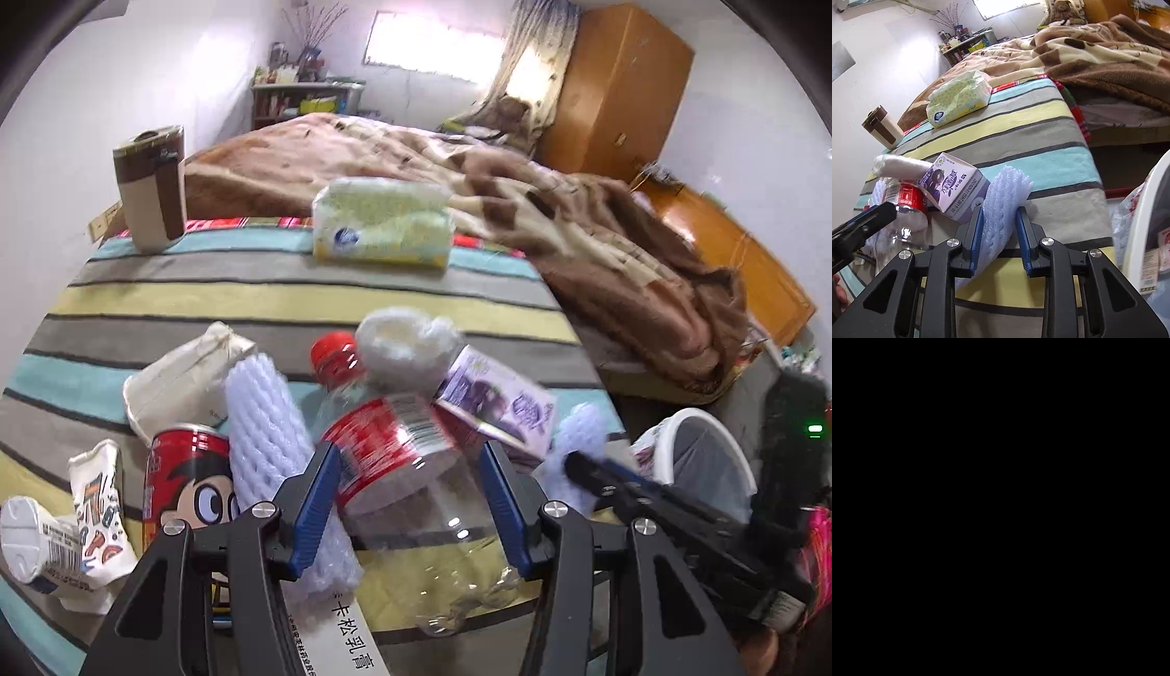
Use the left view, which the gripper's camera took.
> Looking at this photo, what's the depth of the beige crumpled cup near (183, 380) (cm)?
14.0 cm
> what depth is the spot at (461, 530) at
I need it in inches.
6.1 in
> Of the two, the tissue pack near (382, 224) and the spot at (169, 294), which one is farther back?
The tissue pack near (382, 224)
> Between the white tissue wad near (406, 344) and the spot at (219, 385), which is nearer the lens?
The white tissue wad near (406, 344)
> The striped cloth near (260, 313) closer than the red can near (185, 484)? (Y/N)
N
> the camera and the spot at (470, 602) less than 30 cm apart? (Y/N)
Y
